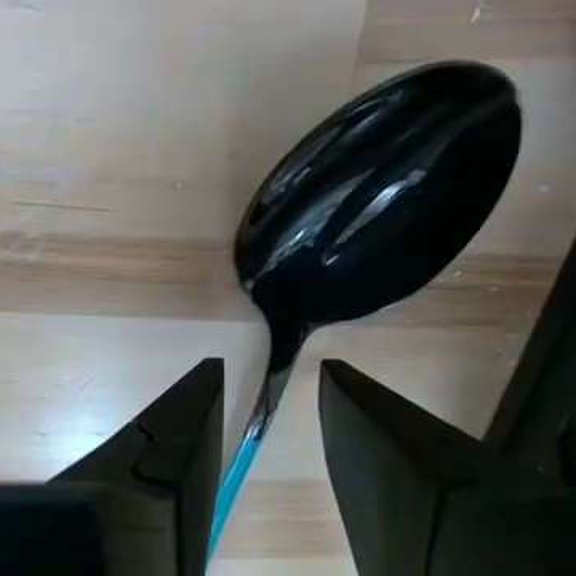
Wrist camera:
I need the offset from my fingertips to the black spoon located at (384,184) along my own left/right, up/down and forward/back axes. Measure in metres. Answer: 0.016 m right, 0.042 m up, 0.010 m back
